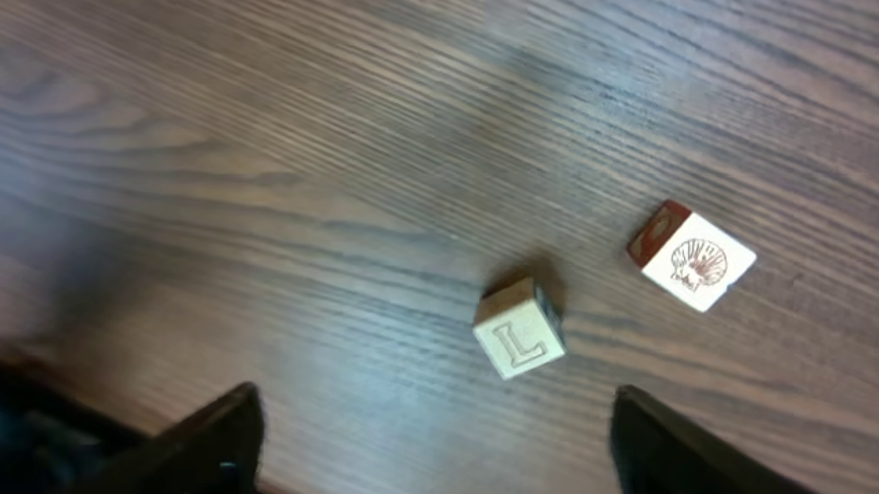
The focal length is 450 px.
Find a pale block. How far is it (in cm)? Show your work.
Position in the image: (517, 320)
Edge pixels: (498, 291), (536, 366)
Span in pixels = √((536 - 498)² + (366 - 291)²) = 84 px
Physical span ≈ 3.7 cm
Distance from the camera = focal length · physical span / span in pixels = 450 · 3.7 / 84 = 19.8 cm
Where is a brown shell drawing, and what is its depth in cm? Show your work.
Position in the image: (697, 258)
Edge pixels: (699, 239), (699, 286)
Span in pixels = 286 - 239 = 47 px
Physical span ≈ 1.8 cm
Distance from the camera = focal length · physical span / span in pixels = 450 · 1.8 / 47 = 17.2 cm
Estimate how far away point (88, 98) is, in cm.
23.3
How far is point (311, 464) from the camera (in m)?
0.27
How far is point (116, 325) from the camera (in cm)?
27.2
